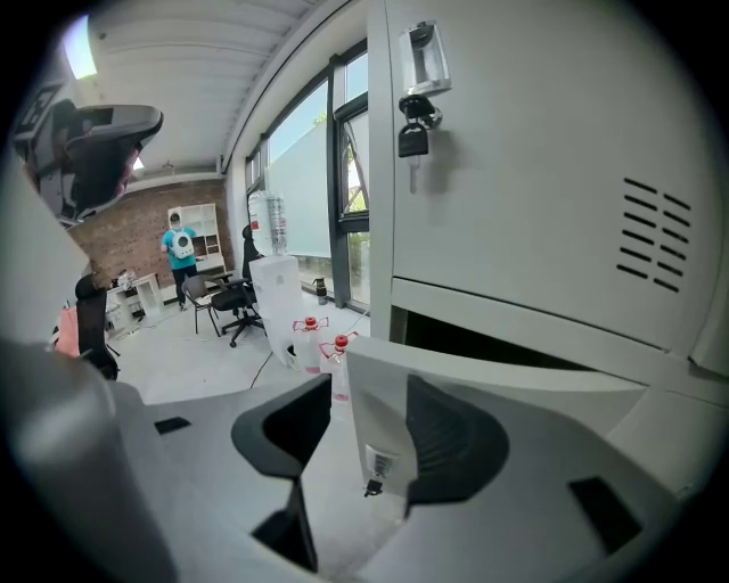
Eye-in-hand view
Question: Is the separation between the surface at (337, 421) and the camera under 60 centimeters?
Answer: No.

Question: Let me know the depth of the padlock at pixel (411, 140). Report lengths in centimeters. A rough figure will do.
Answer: Roughly 10 centimeters.

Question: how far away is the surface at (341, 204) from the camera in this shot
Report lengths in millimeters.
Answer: Maybe 1134 millimeters.

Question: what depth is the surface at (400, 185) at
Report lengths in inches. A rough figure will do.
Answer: About 5 inches from the camera.

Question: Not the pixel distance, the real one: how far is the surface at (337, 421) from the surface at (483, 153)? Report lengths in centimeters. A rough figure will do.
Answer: About 112 centimeters apart.

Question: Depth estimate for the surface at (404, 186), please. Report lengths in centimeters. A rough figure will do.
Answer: It's roughly 13 centimeters from the lens.

